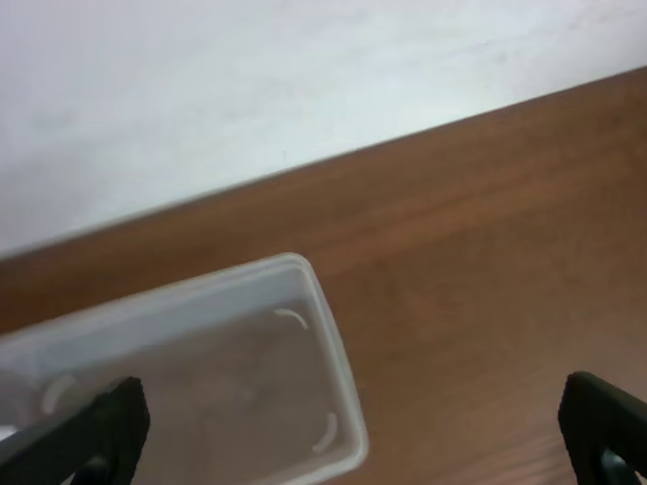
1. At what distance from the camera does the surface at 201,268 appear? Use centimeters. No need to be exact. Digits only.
51
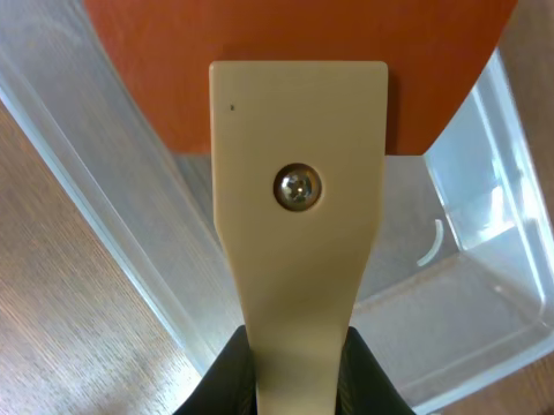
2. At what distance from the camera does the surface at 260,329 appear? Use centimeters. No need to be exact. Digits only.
8
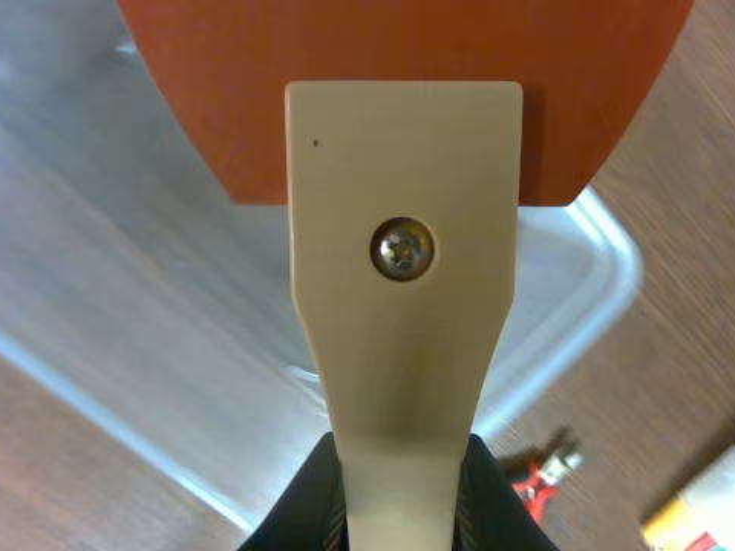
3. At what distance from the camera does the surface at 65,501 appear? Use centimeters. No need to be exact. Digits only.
32
